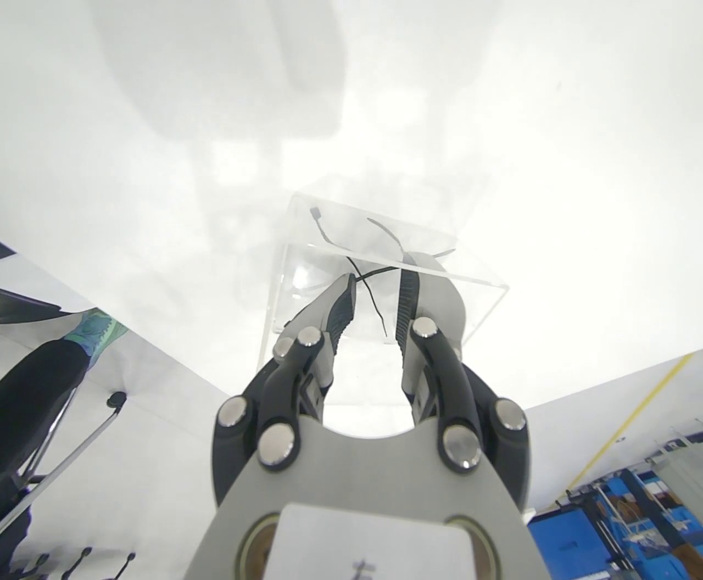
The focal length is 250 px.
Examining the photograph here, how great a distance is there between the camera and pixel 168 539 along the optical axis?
7.131ft

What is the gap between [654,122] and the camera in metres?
0.12

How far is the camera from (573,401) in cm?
201.9

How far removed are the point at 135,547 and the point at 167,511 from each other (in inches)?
37.20

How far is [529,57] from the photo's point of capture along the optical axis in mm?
96

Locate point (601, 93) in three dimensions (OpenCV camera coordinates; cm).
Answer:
(10.0, -7.8, 10.7)

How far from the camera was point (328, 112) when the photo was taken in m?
0.10

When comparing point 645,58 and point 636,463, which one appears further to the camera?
point 636,463

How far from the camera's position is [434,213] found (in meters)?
0.13

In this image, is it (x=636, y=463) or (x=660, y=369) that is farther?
(x=636, y=463)

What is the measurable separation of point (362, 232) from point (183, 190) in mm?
78

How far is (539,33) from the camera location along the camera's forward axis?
92mm

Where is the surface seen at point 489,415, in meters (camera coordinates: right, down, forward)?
(0.031, 0.038, 0.064)

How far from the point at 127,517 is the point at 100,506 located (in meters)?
0.26

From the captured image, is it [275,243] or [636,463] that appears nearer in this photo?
[275,243]

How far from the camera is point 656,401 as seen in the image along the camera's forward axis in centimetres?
232.6

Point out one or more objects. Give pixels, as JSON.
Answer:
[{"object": "clear box", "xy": [473, 282]}]

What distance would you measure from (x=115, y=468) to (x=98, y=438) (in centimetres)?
35.9
